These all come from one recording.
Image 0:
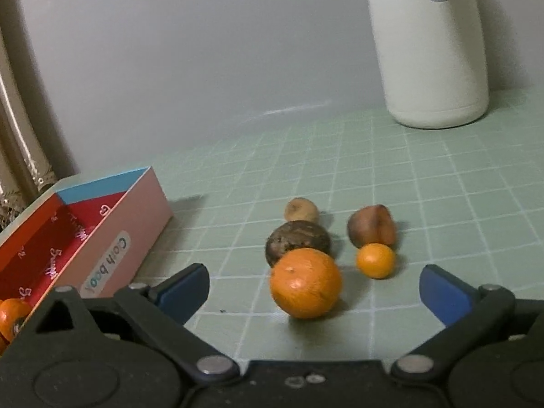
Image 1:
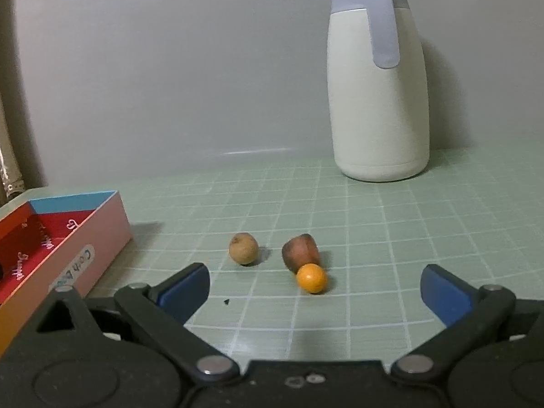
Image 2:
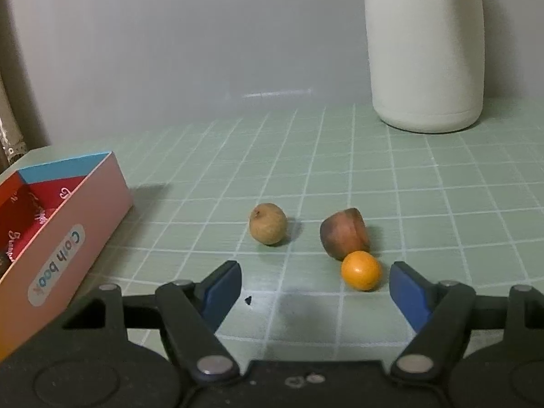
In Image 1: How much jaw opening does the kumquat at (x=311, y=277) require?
About 0.024 m.
